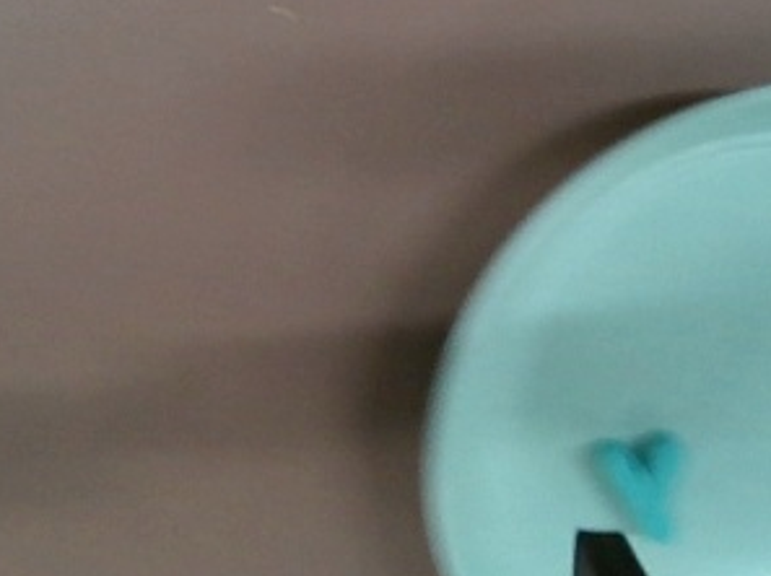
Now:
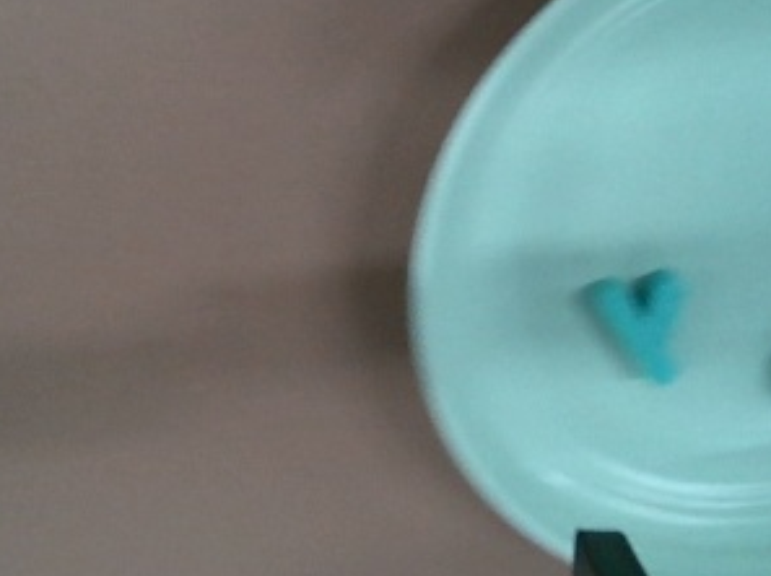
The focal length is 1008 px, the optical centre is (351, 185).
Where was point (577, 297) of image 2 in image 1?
[582, 452]
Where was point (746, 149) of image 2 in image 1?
[749, 321]
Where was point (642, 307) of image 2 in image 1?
[641, 466]
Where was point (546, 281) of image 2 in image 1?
[554, 436]
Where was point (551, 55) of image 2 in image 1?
[577, 228]
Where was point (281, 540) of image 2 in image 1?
out of view
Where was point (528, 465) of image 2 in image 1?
out of view
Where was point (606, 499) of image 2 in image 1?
out of view
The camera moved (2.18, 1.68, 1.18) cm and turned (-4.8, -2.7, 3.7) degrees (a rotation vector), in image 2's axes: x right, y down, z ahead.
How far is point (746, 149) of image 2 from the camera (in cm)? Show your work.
Same point in image 1: (749, 321)
Lens distortion: small
With the camera's turn undone = (749, 321) rotated by (4.8, 2.7, -3.7) degrees = (807, 210)
Disparity in x = 807 − 746 = 61 px
Pixels from centre = 807 − 351 = 456 px
Depth = (focal length × move right − pixels from centre × move ahead) ÷ disparity = (1008 × 2.18 − 456 × 1.18) ÷ 61 = (2197.44 − 538.08) ÷ 61 = 1659.36 ÷ 61 = 27.2 cm
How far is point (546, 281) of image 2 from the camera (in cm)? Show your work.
Same point in image 1: (554, 436)
Lens distortion: small
With the camera's turn undone = (554, 436) rotated by (4.8, 2.7, -3.7) degrees = (613, 335)
Disparity in x = 613 − 546 = 67 px
Pixels from centre = 613 − 351 = 262 px
Depth = (focal length × move right − pixels from centre × move ahead) ÷ disparity = (1008 × 2.18 − 262 × 1.18) ÷ 67 = (2197.44 − 309.16) ÷ 67 = 1888.28 ÷ 67 = 28.2 cm
